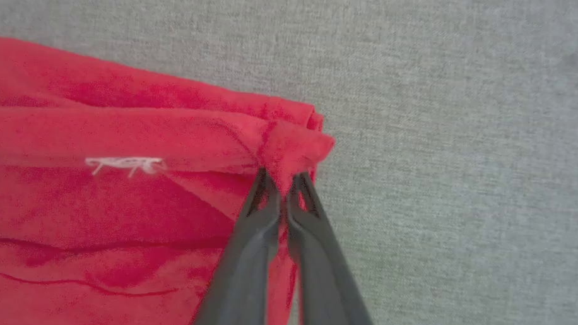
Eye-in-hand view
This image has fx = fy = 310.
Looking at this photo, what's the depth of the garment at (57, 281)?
4.9 in
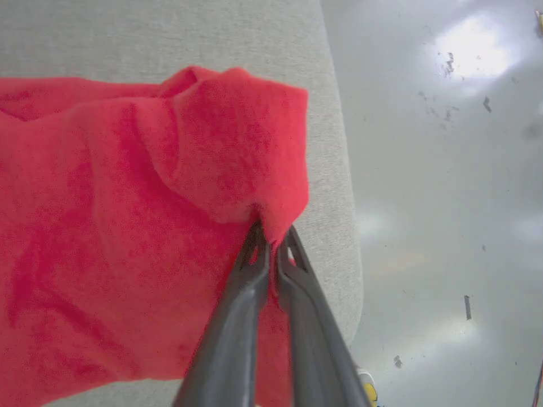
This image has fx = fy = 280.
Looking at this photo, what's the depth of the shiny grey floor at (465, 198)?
39.3 in
